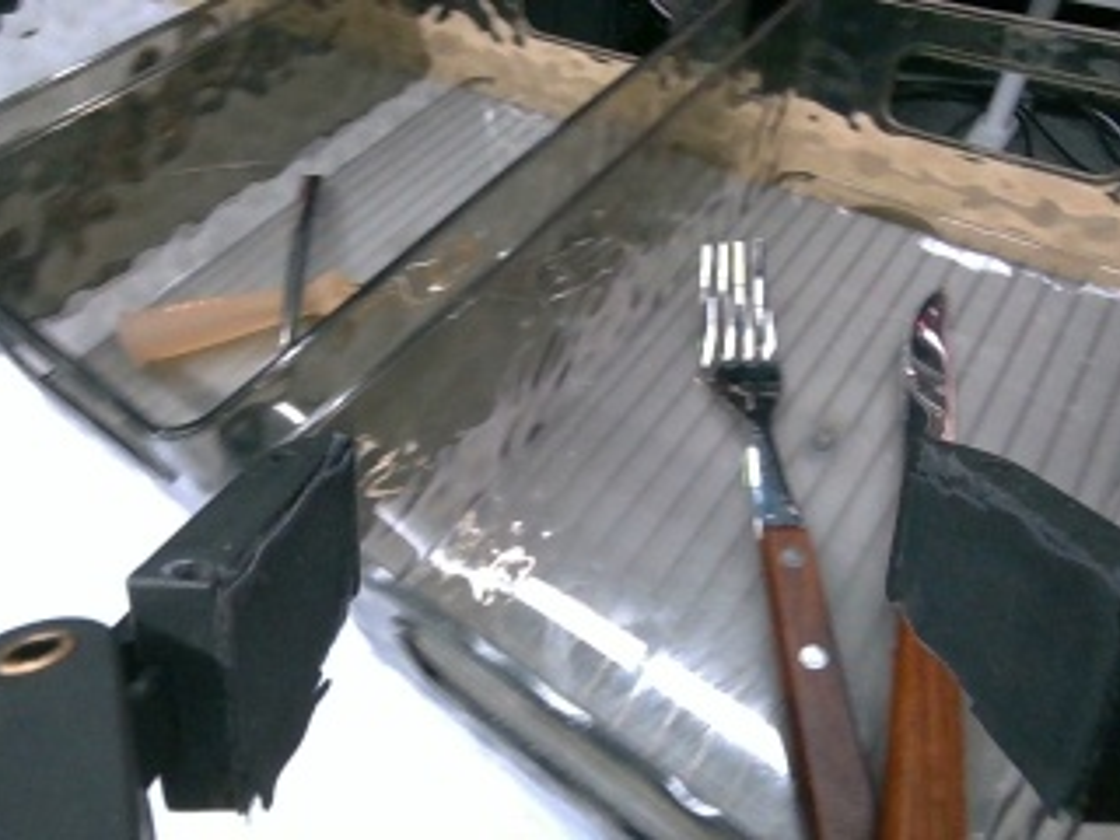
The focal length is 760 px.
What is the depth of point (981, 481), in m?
0.08
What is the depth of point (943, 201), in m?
0.28
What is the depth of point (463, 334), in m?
0.18
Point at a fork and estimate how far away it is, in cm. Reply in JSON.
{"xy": [736, 344], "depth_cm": 25.8}
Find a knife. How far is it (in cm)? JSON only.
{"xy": [922, 796], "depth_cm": 15.5}
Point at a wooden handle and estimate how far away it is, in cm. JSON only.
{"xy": [918, 743], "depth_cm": 16.1}
